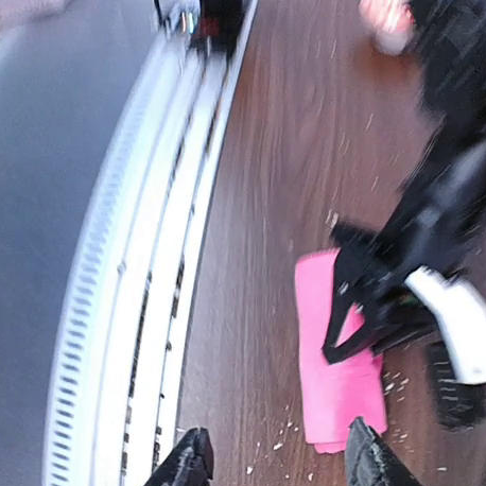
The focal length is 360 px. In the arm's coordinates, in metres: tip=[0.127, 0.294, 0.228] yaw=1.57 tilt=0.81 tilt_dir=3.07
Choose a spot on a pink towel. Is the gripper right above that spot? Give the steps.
Pink towel: at (344, 392)
Going straight down, the gripper lands at: (264, 411)
Offset right in the image: about 0.061 m
Offset up in the image: about 0.014 m
Image right, in the arm's axes = (cos(yaw), sin(yaw)) = (cos(1.57), sin(1.57)) = (0.001, 1.000)
Image up, in the arm's axes = (-sin(yaw), cos(yaw)) = (-1.000, 0.001)
Move = offset right * image right + offset up * image up = 0.061 * (0.001, 1.000) + 0.014 * (-1.000, 0.001) = (-0.014, 0.061) m
New position = tip + move = (0.127, 0.294) + (-0.014, 0.061) = (0.113, 0.355) m
Distance to move = sqrt((-0.014)^2 + 0.061^2) = 0.063 m
Lined up (within 0.02 m)? 0.063 >= 0.02, so no
